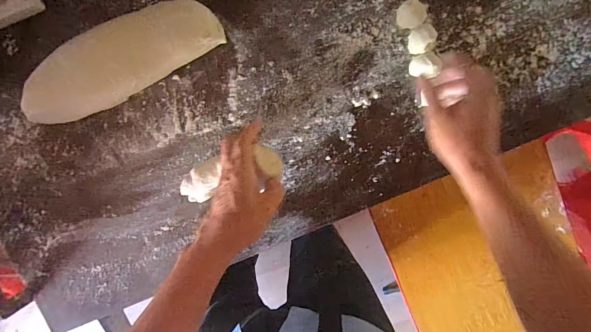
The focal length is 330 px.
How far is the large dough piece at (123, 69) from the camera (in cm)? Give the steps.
Edges: (21, 109), (214, 13)
Real size: about 31.3 cm
Size in pixels = sqrt((214 - 21)^2 + (109 - 13)^2) = 216 px
Distance = focal length * real size / size in pixels = 330 * 31.3 / 216 = 47.8 cm
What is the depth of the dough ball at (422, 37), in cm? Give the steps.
Edges: (422, 23), (422, 53)
Real size: about 4.5 cm
Size in pixels = 53 - 23 = 30 px
Distance = focal length * real size / size in pixels = 330 * 4.5 / 30 = 49.5 cm
